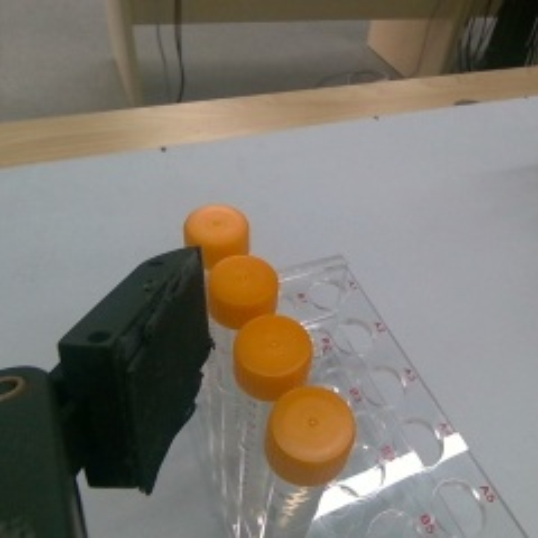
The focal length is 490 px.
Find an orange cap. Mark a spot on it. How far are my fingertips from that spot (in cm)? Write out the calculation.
Where the fingertips would meet: pixel (374, 277), depth ≈ 11.2 cm
Orange cap: pixel (310, 429), depth ≈ 11.1 cm
Ahead = object depth - fingertip depth = 11.1 - 11.2 = -0.1 cm
Right of the fingertips ≈ -1.5 cm
Down from the fingertips ≈ 3.5 cm
Total distance = sqrt(ahead^2 + right^2 + down^2) = sqrt((-0.1)^2 + (-1.5)^2 + 3.5^2) = 3.8 cm
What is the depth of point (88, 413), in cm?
6.6
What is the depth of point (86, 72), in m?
1.819
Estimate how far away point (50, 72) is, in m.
1.794
